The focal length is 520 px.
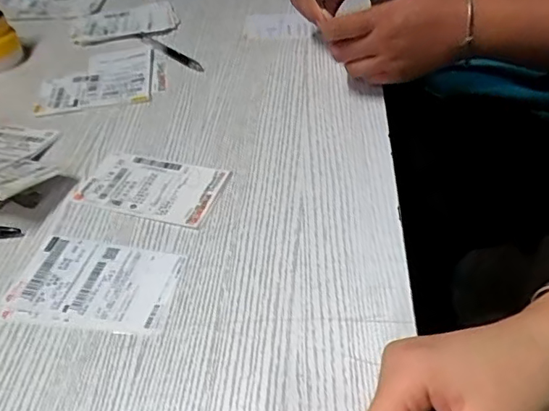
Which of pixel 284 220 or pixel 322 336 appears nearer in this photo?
pixel 322 336

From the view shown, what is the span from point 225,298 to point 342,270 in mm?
92

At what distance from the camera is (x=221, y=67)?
2.033 ft

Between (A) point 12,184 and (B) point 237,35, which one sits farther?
(B) point 237,35

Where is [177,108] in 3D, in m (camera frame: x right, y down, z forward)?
(-0.107, -0.107, 0.574)

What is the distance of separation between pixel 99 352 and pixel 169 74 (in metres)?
0.368

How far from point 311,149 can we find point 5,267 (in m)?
0.291

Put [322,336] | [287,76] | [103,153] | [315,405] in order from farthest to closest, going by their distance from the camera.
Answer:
[287,76] → [103,153] → [322,336] → [315,405]

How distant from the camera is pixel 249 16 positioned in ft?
2.414

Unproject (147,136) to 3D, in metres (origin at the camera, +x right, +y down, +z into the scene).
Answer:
(-0.133, -0.072, 0.542)

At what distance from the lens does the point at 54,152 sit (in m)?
0.519

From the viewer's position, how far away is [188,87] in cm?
60.3

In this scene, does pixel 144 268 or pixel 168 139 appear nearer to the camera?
pixel 144 268

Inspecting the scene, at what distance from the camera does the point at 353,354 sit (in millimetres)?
350

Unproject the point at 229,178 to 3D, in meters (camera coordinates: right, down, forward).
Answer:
(-0.042, -0.025, 0.484)

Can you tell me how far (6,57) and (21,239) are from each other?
324 mm

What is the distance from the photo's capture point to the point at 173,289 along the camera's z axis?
15.66 inches

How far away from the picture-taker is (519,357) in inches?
9.77

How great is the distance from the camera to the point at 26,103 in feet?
1.966

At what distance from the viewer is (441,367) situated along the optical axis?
0.800ft

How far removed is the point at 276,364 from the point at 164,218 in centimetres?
17.2

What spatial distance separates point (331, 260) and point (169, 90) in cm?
31.2

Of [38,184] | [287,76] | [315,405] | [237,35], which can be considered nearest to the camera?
[315,405]
